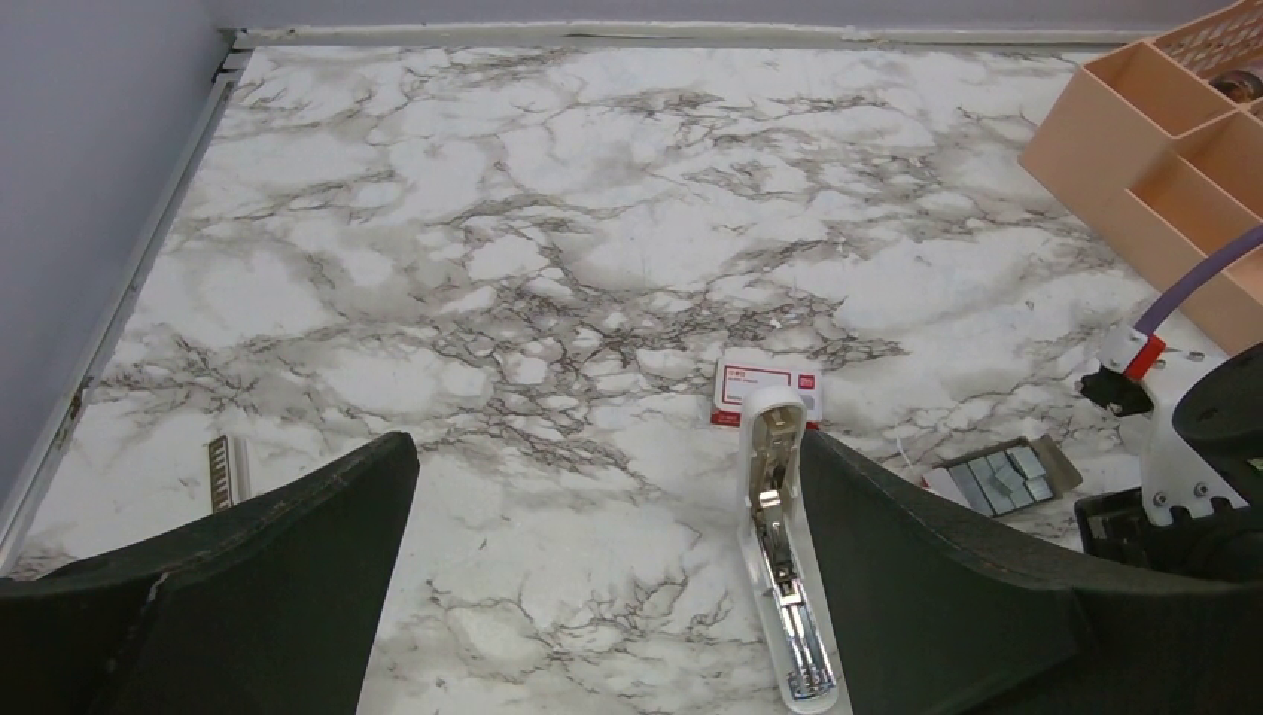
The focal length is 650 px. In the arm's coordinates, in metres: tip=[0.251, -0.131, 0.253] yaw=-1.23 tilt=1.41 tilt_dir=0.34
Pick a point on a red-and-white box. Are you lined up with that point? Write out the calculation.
Red-and-white box: pixel (743, 376)
Spot straight below the gripper: (616, 621)
Gap right in the picture ≈ 0.081 m
Gap up in the picture ≈ 0.146 m
Picture right, in the arm's axes = (cos(yaw), sin(yaw)) = (cos(-1.23), sin(-1.23)) = (0.334, -0.942)
Picture up, in the arm's axes = (-sin(yaw), cos(yaw)) = (0.942, 0.334)
Move = gap right · picture right + gap up · picture up = 0.081 · (0.334, -0.942) + 0.146 · (0.942, 0.334) = (0.165, -0.028) m
Target = tip + move = (0.251, -0.131) + (0.165, -0.028) = (0.416, -0.159) m
Distance to move = √(0.165² + (-0.028)²) = 0.167 m
Lined up (within 0.02 m)? 0.167 ≥ 0.02, so no
